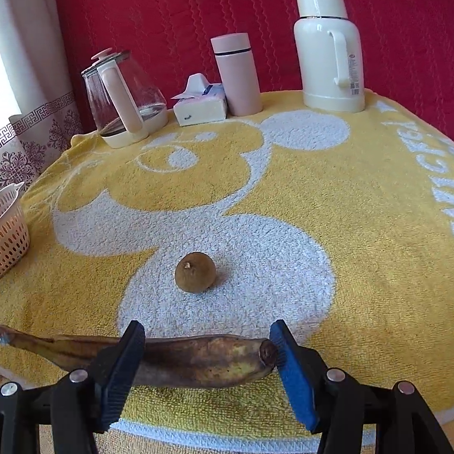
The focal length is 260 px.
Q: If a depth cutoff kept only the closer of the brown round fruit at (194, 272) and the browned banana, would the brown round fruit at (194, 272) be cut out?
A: yes
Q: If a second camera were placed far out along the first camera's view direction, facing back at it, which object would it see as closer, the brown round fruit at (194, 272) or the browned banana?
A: the brown round fruit
